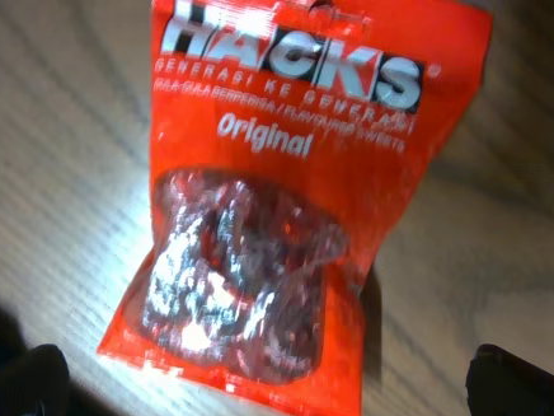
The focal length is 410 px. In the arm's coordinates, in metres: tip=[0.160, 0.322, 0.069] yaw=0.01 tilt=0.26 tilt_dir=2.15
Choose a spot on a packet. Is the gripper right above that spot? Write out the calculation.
Packet: pixel (313, 93)
Where the gripper would land: (285, 301)
Offset right in the picture ≈ 0.008 m
Offset up in the picture ≈ 0.068 m
Picture right, in the arm's axes = (cos(yaw), sin(yaw)) = (cos(0.01), sin(0.01)) = (1.000, 0.010)
Picture up, in the arm's axes = (-sin(yaw), cos(yaw)) = (-0.010, 1.000)
Move = offset right · picture right + offset up · picture up = 0.008 · (1.000, 0.010) + 0.068 · (-0.010, 1.000) = (0.007, 0.068) m
Goal = tip + move = (0.160, 0.322) + (0.007, 0.068) = (0.167, 0.390) m
Distance to move = √(0.007² + 0.068²) = 0.068 m
Lined up (within 0.02 m)? 0.068 ≥ 0.02, so no
